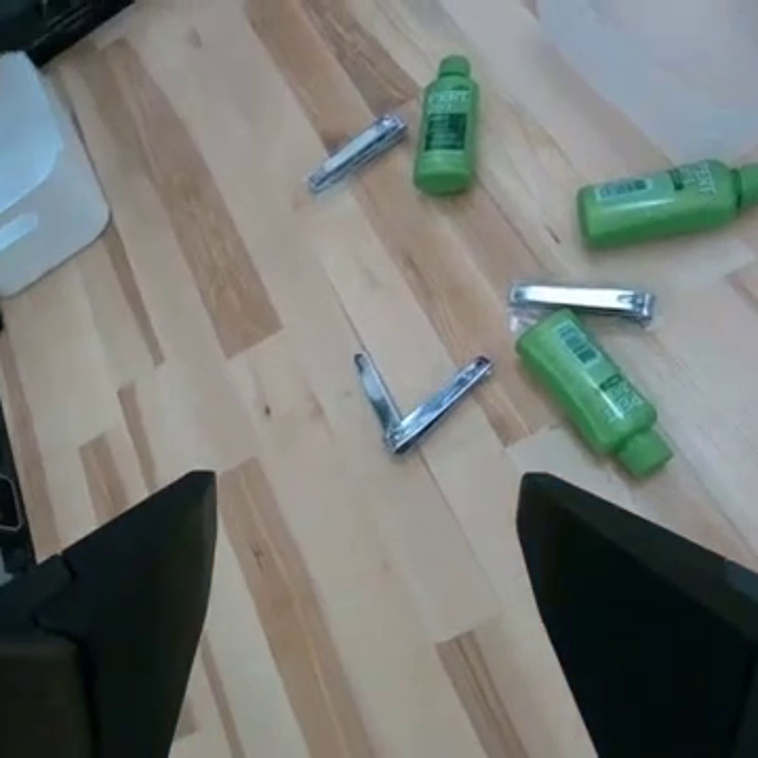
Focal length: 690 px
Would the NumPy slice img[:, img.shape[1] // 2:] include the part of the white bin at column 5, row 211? no
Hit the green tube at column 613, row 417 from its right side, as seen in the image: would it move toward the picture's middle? yes
